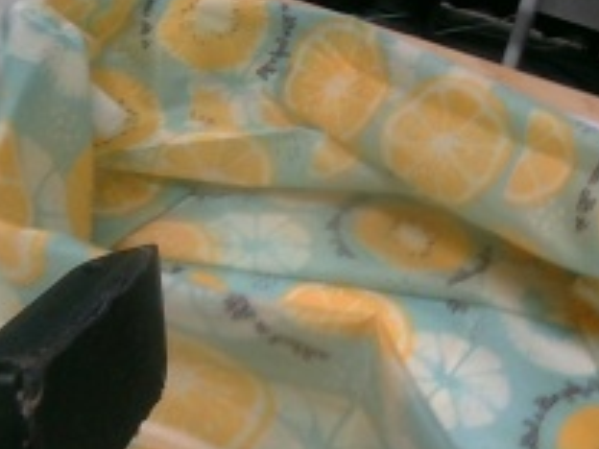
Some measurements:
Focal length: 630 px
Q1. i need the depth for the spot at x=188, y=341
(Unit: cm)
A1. ~14.9 cm.

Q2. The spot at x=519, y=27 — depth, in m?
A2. ~1.647 m.

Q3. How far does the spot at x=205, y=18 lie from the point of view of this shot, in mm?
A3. ~266 mm.

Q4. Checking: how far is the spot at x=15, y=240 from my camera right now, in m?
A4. ~0.141 m.

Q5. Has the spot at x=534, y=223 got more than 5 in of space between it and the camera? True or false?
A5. True.

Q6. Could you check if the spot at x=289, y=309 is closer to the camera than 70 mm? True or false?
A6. False.

